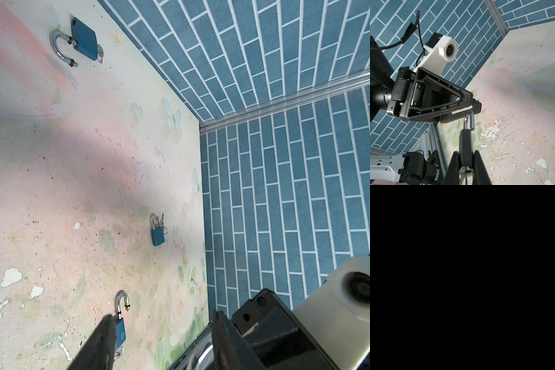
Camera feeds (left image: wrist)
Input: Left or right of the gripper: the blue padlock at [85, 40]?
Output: left
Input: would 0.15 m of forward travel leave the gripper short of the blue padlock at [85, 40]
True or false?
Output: true
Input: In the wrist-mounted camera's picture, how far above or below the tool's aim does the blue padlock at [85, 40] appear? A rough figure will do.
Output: 0.16 m up
